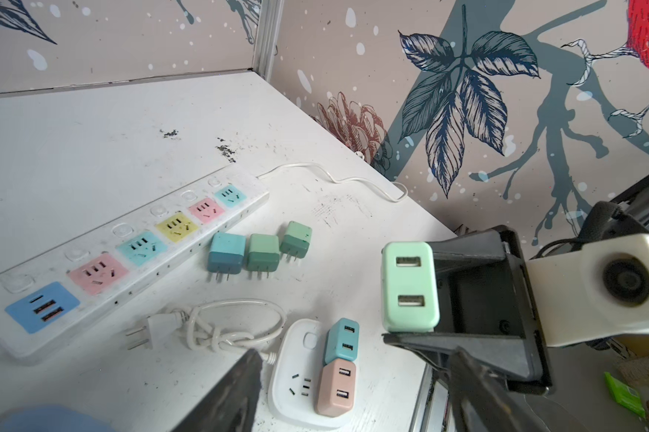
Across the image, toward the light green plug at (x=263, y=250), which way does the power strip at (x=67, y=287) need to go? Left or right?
right
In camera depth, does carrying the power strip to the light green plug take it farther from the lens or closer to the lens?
farther
